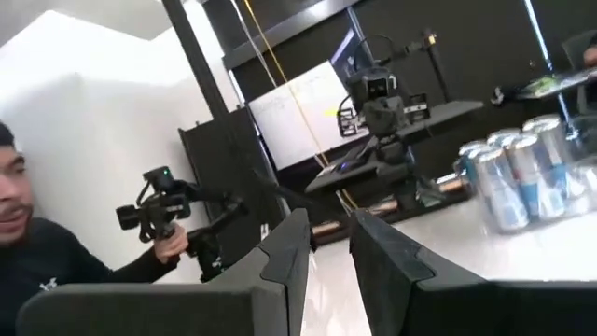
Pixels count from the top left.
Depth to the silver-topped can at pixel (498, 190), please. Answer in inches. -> 19 inches
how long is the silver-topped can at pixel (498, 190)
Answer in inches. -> 5 inches
